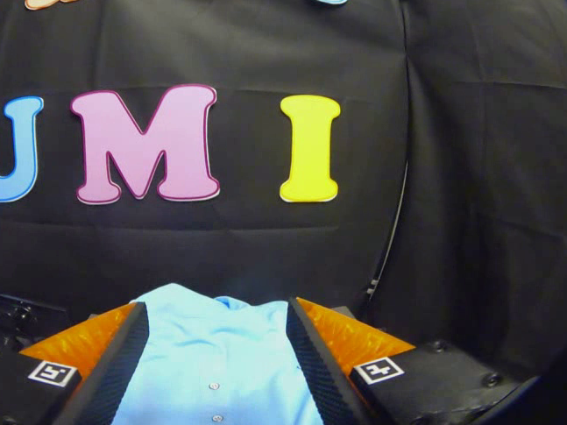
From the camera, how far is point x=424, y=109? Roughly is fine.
~27 inches.
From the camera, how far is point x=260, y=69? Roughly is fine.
~24 inches.
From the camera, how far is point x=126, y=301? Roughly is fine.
~26 inches.
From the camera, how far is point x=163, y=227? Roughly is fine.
~25 inches.
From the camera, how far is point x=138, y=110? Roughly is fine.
~22 inches.
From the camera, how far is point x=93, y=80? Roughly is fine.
~19 inches.
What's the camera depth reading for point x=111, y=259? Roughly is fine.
~24 inches.
